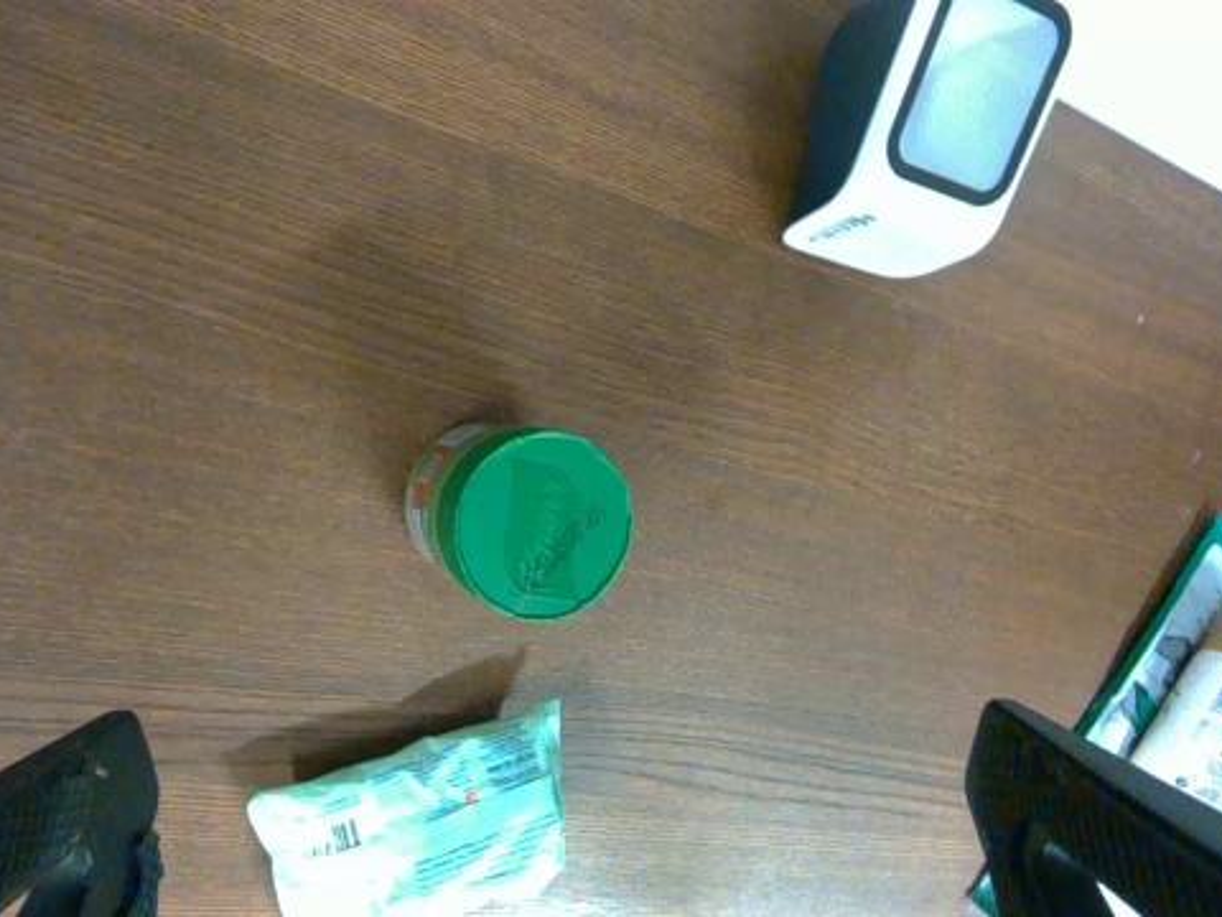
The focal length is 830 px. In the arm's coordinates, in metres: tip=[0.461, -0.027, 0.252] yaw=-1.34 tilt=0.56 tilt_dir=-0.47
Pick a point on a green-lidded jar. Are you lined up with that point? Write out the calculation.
Green-lidded jar: at (518, 487)
Spot straight below the gripper: (327, 522)
Error right in the image: about 0.054 m
Error up in the image: about 0.018 m
Image right, in the arm's axes = (cos(yaw), sin(yaw)) = (cos(-1.34), sin(-1.34)) = (0.229, -0.973)
Image up, in the arm's axes = (-sin(yaw), cos(yaw)) = (0.973, 0.229)
Move = error right * image right + error up * image up = 0.054 * (0.229, -0.973) + 0.018 * (0.973, 0.229) = (0.030, -0.048) m
Goal = tip + move = (0.461, -0.027) + (0.030, -0.048) = (0.491, -0.075) m
Length of the move = sqrt(0.030^2 + (-0.048)^2) = 0.057 m
Lined up (within 0.02 m)? 0.057 >= 0.02, so no
